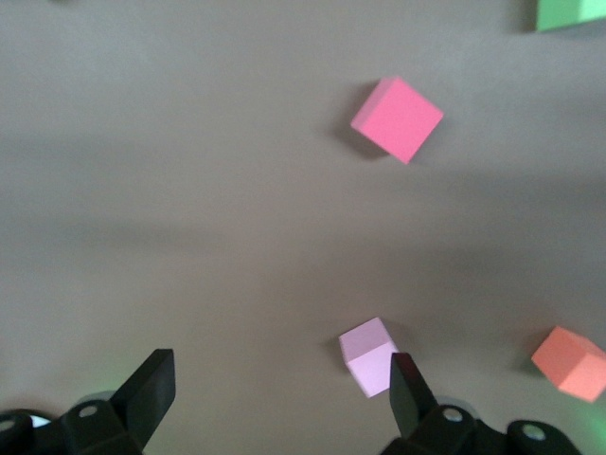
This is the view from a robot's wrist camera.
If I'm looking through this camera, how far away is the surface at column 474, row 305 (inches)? Around 19.9 in
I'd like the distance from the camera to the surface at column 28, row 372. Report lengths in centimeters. Around 50.3 cm
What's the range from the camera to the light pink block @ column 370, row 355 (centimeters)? Around 44.9 cm
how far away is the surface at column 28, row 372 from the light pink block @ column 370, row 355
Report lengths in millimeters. Around 467 mm
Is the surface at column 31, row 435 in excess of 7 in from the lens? No
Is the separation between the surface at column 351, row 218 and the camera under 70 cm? Yes
